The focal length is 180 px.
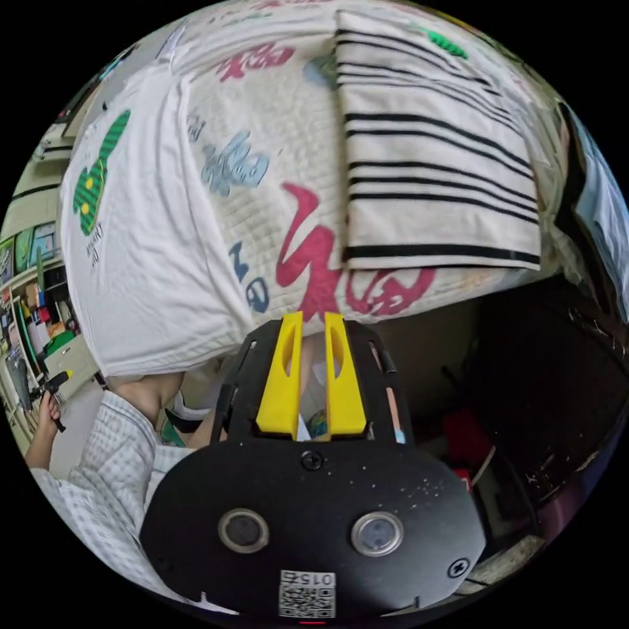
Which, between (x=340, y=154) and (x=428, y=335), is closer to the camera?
(x=340, y=154)

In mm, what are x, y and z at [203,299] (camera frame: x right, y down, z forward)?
(-141, -28, 203)

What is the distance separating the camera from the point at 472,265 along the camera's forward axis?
0.577ft

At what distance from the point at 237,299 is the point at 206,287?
44 millimetres

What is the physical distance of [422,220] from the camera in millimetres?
149

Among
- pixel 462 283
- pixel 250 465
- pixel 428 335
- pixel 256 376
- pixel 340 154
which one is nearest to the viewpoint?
pixel 250 465

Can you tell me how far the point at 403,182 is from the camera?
13.5cm

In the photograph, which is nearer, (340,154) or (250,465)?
(250,465)

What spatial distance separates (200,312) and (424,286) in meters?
0.273

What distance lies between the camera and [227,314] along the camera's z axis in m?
0.213

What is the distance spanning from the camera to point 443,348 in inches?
28.80

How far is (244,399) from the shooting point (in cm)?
6.7

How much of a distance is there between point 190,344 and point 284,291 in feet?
0.529

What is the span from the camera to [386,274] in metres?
0.182

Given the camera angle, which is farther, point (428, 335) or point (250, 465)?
point (428, 335)

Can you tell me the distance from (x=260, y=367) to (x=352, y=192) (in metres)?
0.168

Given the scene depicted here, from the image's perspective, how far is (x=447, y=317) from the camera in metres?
0.681

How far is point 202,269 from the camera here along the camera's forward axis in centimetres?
19.1

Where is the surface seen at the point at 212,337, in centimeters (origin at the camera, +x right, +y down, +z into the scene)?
(-14.0, 2.1, 22.4)

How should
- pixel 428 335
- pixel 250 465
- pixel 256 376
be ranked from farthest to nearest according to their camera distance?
pixel 428 335 > pixel 256 376 > pixel 250 465

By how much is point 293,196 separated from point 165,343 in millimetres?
272

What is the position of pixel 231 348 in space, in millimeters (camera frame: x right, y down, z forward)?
(-119, 38, 239)

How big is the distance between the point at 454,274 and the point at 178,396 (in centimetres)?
62.5
